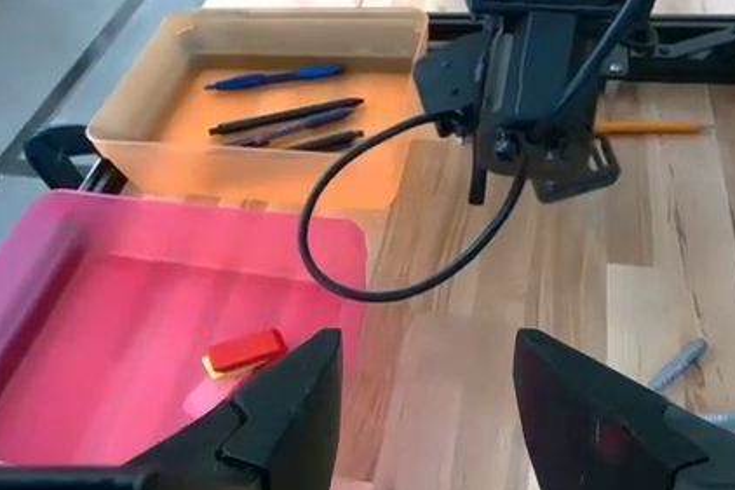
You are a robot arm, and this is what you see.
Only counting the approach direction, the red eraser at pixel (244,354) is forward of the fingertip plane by 0.23 m.
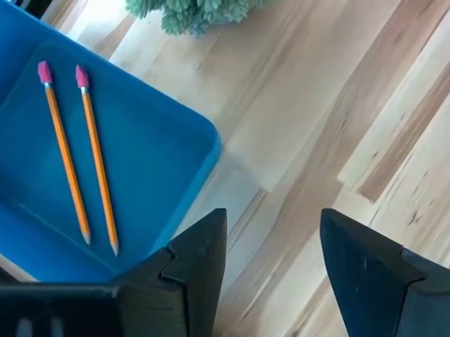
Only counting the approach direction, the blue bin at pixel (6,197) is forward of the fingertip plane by 0.20 m.
